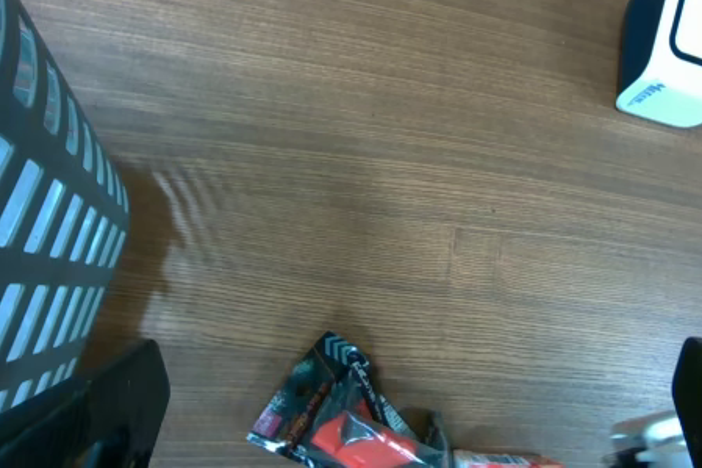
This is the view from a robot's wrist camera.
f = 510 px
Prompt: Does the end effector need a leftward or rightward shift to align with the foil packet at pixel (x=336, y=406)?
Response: Left

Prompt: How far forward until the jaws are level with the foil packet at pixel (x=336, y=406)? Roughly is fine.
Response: 6 in

